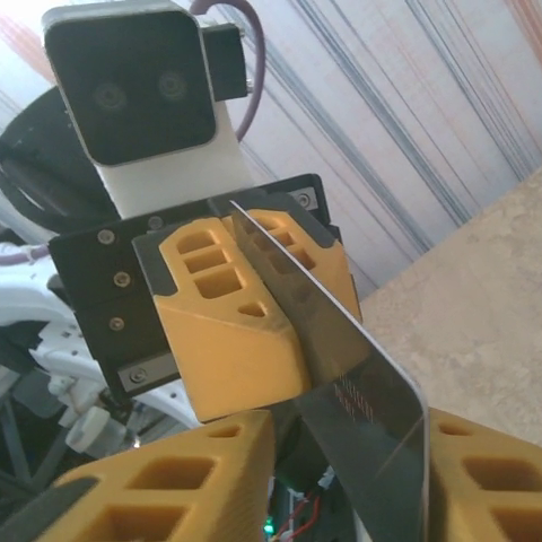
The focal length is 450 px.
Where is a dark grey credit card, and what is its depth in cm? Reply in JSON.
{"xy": [364, 411], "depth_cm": 7.7}
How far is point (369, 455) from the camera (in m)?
0.081
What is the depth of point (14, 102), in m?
0.570
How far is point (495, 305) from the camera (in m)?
0.492
